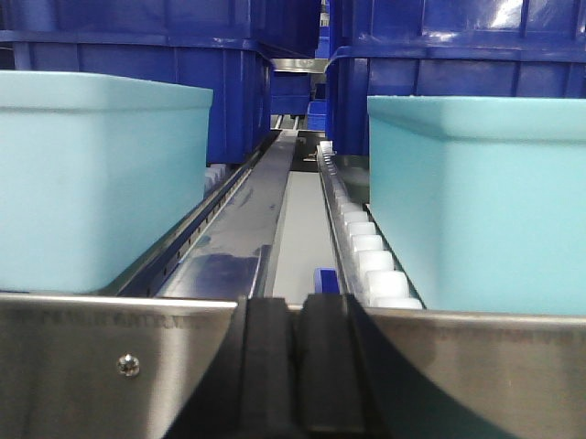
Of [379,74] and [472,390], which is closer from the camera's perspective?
[472,390]

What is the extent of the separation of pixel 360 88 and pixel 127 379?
520 mm

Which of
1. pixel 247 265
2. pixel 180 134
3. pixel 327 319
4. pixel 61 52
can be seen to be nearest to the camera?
pixel 327 319

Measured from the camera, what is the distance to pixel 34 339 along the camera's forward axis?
189 mm

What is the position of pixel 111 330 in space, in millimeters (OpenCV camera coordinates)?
(-75, 52, 188)

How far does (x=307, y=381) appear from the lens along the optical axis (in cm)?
8.3

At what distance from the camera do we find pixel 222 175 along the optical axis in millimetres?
568

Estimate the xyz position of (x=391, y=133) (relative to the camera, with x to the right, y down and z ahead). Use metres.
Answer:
(0.062, -0.045, 0.284)

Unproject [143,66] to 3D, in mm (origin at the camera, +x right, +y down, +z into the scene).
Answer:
(-186, -173, 568)

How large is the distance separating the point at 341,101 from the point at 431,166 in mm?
444

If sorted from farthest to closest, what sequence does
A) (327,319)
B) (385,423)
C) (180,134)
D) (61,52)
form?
(61,52)
(180,134)
(327,319)
(385,423)

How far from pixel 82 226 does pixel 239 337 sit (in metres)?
0.150

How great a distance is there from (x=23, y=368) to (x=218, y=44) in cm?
46.1

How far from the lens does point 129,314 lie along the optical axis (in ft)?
0.613

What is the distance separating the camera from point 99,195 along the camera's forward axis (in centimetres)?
21.9

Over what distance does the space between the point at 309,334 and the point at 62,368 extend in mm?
137

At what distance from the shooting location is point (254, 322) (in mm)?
101

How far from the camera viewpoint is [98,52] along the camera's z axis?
0.568 meters

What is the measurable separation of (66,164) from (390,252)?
0.215 meters

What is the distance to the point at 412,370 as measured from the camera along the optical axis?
8.1 centimetres

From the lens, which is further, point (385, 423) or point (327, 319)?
point (327, 319)

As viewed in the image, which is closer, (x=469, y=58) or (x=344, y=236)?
(x=344, y=236)

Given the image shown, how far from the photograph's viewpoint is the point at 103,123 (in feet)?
0.696
